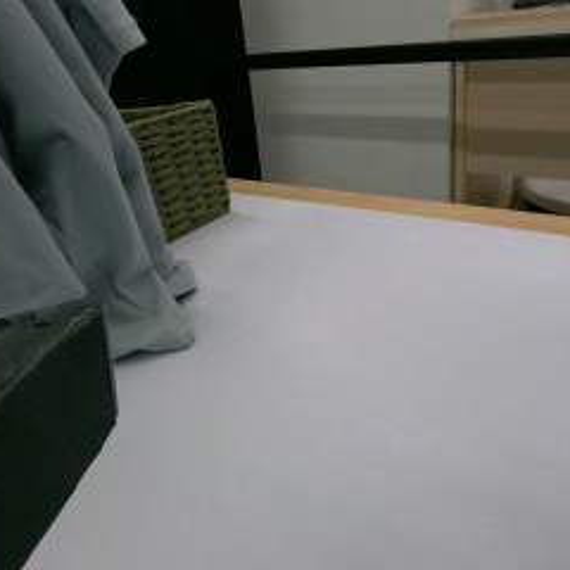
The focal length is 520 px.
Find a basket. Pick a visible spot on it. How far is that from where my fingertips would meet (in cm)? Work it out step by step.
Where the fingertips would meet: pixel (358, 314), depth ~ 11.2 cm
Basket: pixel (172, 129), depth ~ 49.1 cm
Ahead = object depth - fingertip depth = 49.1 - 11.2 = 37.9 cm
Right of the fingertips ~ -14.7 cm
Down from the fingertips ~ -15.4 cm
Total distance = sqrt(ahead**2 + right**2 + down**2) = sqrt(37.9**2 + (-14.7)**2 + (-15.4)**2) = 43.5 cm
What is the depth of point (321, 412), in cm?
27.7
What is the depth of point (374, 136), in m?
1.666
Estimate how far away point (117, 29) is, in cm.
32.8
